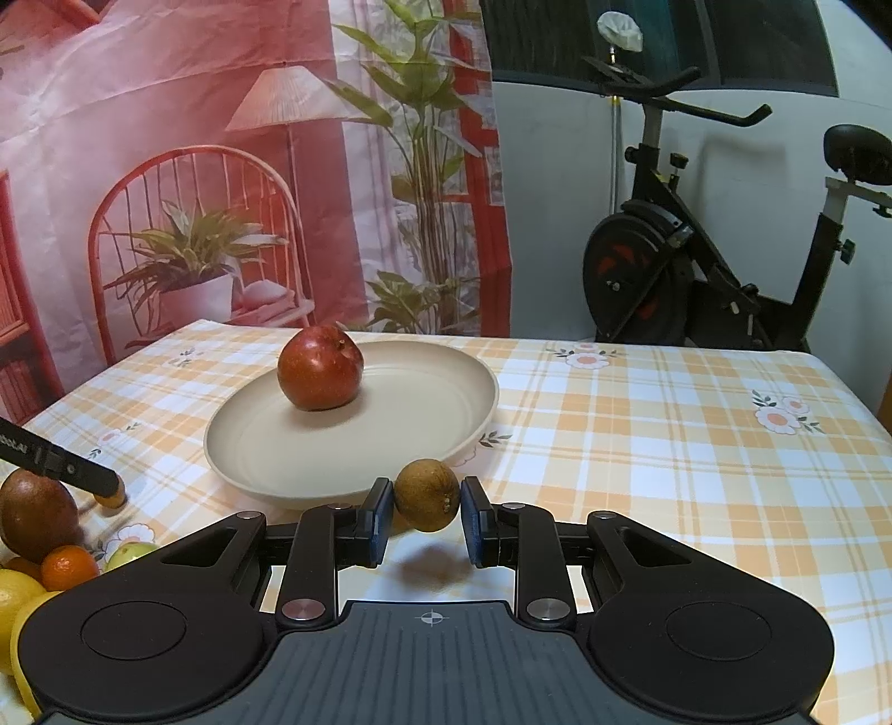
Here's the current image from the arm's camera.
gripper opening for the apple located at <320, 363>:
64 millimeters
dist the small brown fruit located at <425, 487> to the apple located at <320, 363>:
165 millimeters
